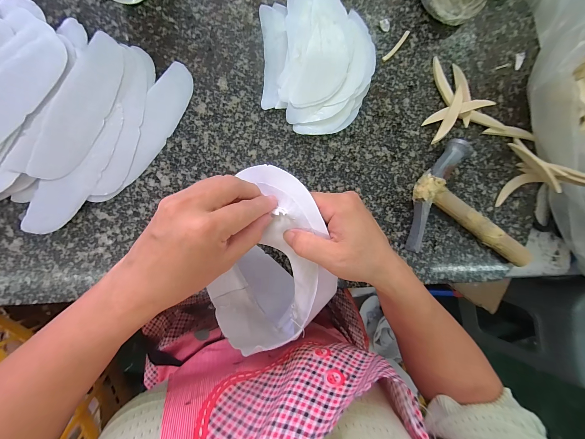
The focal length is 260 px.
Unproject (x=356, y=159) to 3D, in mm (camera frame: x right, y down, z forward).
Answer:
(77, -72, 307)

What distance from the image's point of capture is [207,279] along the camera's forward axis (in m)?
0.176

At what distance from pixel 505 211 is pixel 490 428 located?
0.260 m

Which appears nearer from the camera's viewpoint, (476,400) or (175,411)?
(175,411)

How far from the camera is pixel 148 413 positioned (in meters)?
0.199

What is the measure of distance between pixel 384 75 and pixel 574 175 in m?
0.234

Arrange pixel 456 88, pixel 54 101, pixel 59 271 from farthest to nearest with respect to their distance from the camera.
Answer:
pixel 456 88
pixel 59 271
pixel 54 101

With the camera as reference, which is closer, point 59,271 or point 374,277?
point 374,277

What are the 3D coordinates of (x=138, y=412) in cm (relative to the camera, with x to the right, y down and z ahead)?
(-12.2, 15.3, 20.2)

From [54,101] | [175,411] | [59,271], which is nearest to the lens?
[175,411]

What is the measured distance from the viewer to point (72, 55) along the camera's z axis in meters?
0.241

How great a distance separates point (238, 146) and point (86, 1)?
202 mm

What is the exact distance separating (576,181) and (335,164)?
0.258 m

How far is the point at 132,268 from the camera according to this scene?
0.164 meters

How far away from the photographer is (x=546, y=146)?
312 mm

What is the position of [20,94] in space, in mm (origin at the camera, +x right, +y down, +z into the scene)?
(-241, -111, 225)

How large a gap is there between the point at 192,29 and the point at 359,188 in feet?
0.829

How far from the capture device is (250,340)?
24.5 cm

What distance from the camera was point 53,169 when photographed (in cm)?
24.1

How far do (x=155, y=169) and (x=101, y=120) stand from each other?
0.065m

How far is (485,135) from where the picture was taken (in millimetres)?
334

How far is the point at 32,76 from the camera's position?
0.229 meters

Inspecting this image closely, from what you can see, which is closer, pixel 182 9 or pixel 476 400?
pixel 476 400
